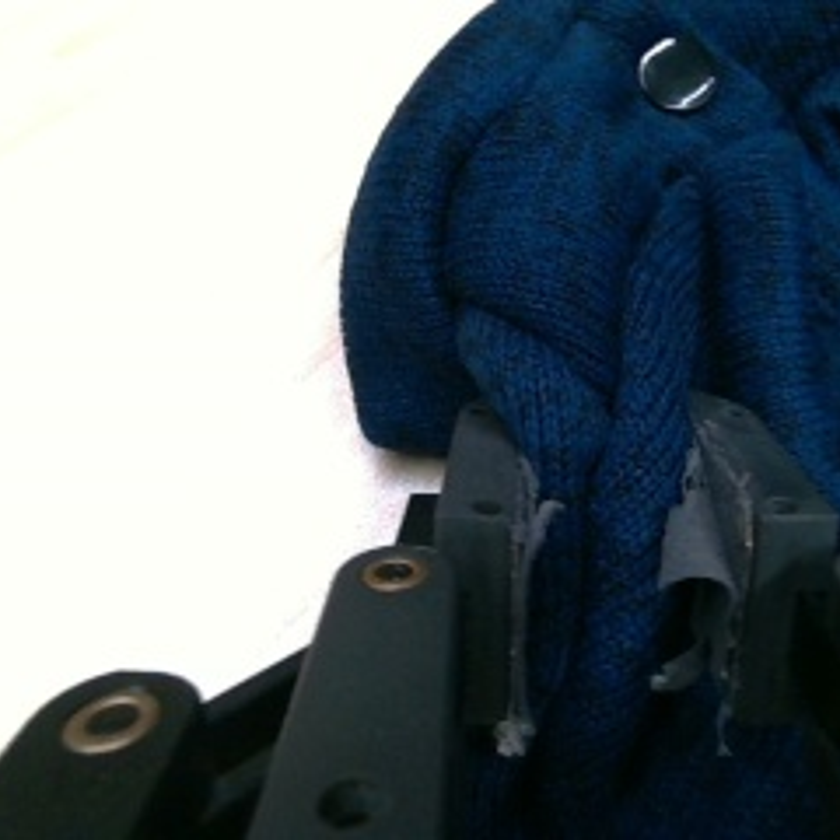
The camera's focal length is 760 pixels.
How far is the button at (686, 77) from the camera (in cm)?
11.8
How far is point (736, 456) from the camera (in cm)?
8.1
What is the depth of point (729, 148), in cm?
11.0
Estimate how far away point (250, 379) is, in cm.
12.4
